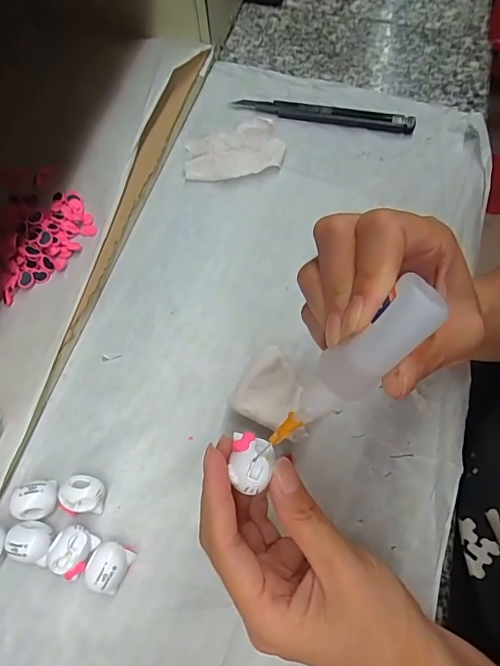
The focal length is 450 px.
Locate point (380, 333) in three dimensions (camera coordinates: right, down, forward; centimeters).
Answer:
(4.4, 0.0, 15.2)

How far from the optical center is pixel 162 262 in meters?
0.343

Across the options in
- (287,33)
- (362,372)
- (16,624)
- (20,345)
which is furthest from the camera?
(287,33)

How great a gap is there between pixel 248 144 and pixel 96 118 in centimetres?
16.4

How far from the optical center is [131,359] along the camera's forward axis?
312 millimetres

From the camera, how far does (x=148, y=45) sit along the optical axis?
0.405 meters

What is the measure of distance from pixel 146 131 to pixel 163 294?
137mm

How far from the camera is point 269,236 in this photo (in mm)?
352

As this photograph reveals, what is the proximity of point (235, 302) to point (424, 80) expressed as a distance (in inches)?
11.61

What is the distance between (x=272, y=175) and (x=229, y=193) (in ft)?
0.127

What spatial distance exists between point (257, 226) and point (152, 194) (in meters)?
0.092

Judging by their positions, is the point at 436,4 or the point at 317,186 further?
the point at 436,4

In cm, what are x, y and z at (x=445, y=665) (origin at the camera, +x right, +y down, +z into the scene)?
(8.1, 13.7, 18.7)

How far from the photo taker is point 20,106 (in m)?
0.422

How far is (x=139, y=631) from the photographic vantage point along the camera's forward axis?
24.6 centimetres

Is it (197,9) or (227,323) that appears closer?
(227,323)

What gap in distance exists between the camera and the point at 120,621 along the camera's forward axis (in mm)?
248

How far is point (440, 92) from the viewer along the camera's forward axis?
420mm

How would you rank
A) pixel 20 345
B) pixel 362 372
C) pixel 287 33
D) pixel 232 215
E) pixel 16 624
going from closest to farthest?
1. pixel 362 372
2. pixel 16 624
3. pixel 20 345
4. pixel 232 215
5. pixel 287 33

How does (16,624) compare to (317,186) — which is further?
(317,186)

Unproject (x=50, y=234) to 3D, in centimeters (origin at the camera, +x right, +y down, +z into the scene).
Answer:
(-14.3, -7.0, 32.3)

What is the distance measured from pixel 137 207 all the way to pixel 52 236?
0.068 m

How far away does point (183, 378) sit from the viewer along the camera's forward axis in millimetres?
305
